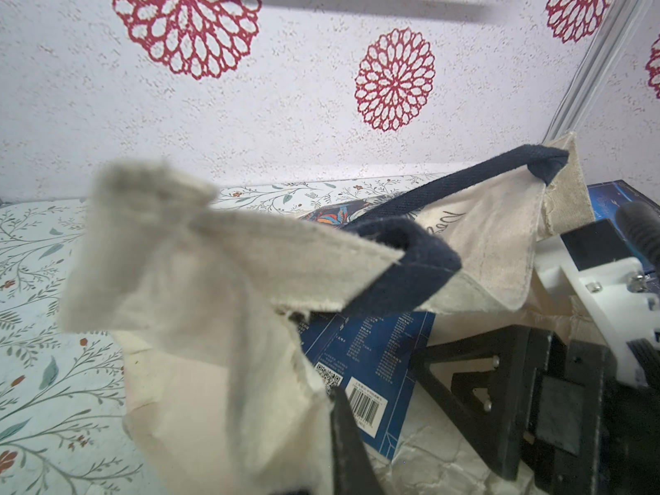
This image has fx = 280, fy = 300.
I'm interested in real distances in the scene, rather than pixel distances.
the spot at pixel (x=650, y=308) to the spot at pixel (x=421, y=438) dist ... 15.1 cm.
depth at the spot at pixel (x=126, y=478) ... 20.5 cm.
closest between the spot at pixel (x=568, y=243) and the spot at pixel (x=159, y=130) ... The spot at pixel (x=568, y=243).
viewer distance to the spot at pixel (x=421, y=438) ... 20.1 cm.
